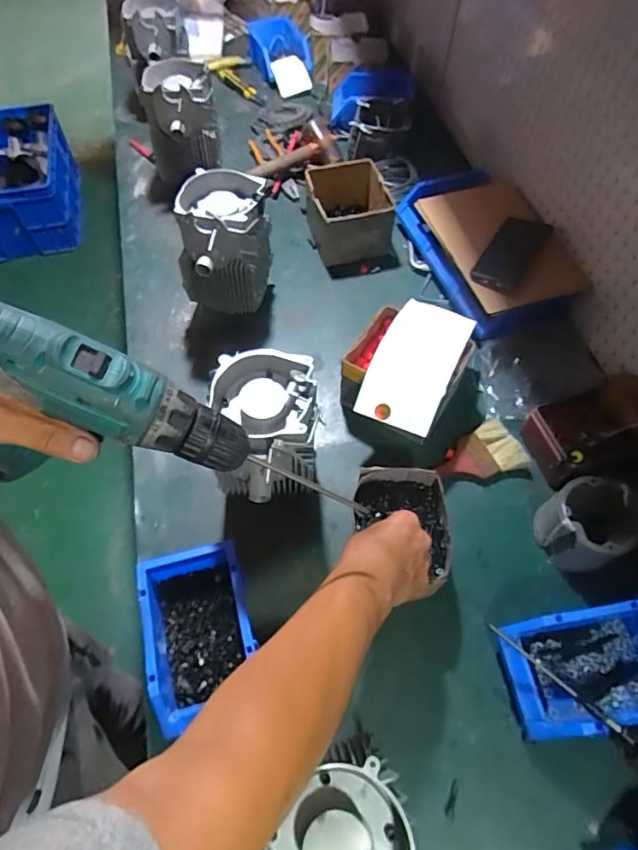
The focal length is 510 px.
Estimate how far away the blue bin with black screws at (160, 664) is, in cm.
57.9
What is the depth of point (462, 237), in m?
0.83
